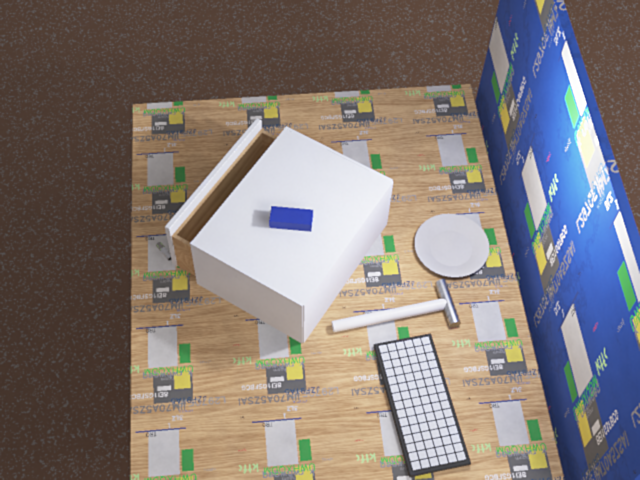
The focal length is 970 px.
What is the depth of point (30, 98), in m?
3.313
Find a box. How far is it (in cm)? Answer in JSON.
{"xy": [291, 218], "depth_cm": 205.6}
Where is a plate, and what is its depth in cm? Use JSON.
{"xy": [452, 245], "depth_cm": 226.0}
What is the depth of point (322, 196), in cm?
212.2
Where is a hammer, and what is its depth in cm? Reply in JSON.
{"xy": [406, 311], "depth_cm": 214.2}
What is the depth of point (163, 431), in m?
2.007
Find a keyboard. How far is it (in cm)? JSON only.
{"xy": [421, 405], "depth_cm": 203.5}
